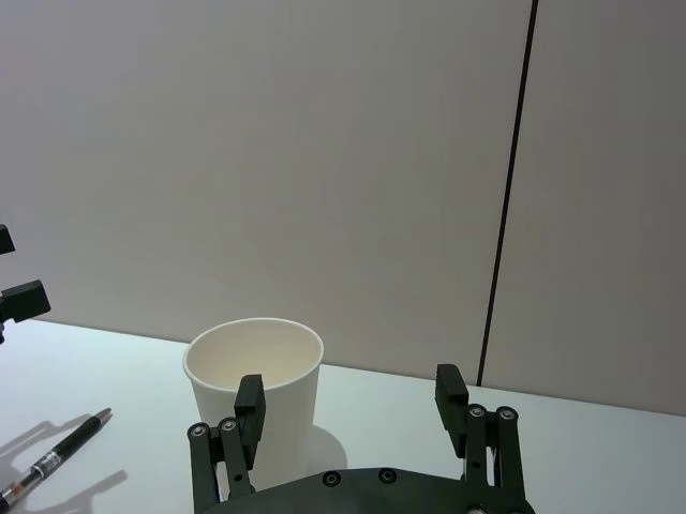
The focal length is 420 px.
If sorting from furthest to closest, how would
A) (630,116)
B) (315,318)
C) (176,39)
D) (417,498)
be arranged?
1. (315,318)
2. (176,39)
3. (630,116)
4. (417,498)

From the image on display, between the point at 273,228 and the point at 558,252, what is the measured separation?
0.272 m

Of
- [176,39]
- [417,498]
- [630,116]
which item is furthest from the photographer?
[176,39]

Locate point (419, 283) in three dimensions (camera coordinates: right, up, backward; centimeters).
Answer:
(7.9, -2.6, -41.9)

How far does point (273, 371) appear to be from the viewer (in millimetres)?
324

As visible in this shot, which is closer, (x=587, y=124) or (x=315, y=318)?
(x=587, y=124)

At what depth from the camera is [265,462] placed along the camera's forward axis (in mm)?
275

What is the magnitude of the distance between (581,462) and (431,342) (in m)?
0.163

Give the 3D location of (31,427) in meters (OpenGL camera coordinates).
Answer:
(-0.280, -0.155, -0.380)

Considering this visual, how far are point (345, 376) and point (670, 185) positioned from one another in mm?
345

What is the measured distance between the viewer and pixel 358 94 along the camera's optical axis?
14.52 inches

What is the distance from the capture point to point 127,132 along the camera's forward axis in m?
0.434

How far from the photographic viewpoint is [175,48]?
0.391 m

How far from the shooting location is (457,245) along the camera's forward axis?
1.303 ft

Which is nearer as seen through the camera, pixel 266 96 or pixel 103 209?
pixel 266 96

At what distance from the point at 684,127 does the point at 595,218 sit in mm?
89

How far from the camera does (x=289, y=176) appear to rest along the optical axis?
1.349ft

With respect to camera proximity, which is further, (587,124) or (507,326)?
(507,326)

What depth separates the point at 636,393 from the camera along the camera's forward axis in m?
0.408

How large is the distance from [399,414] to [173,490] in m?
0.205

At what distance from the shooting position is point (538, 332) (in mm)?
409

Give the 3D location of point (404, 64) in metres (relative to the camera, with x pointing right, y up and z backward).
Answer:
(0.054, 0.162, -0.352)

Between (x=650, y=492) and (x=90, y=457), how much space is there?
45.3 centimetres
